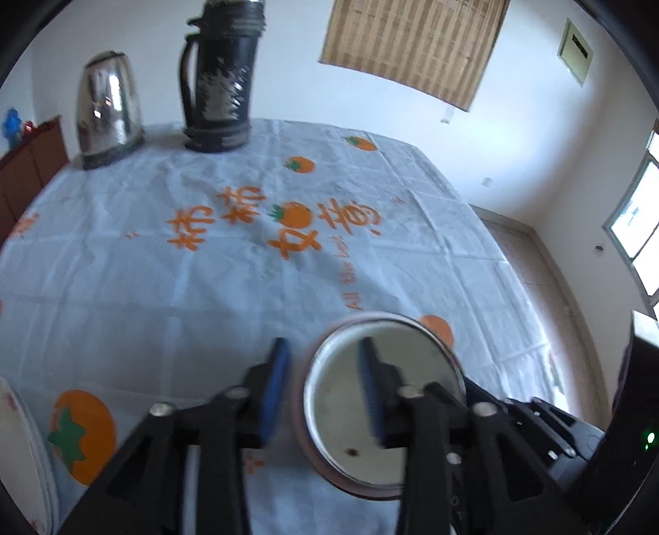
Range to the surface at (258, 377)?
0.09 m

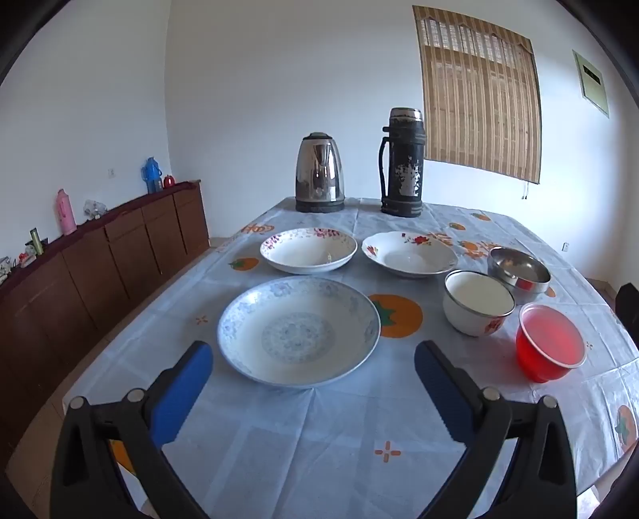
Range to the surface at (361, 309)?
0.28 m

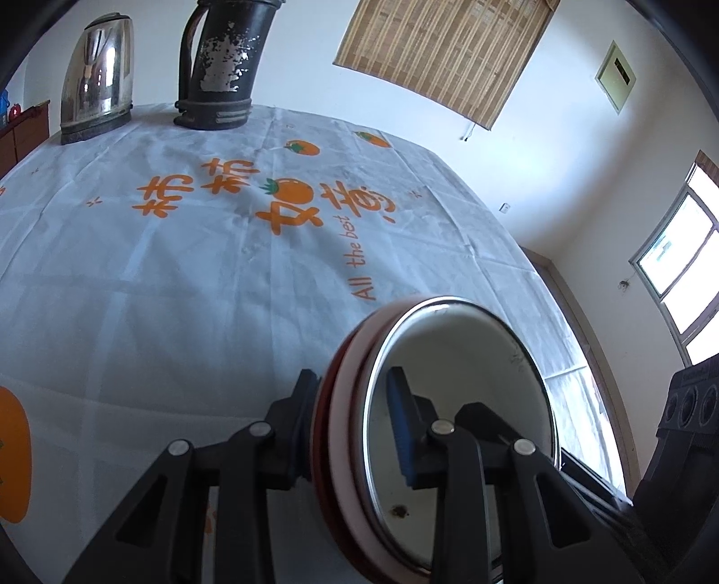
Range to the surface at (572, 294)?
2.37 m

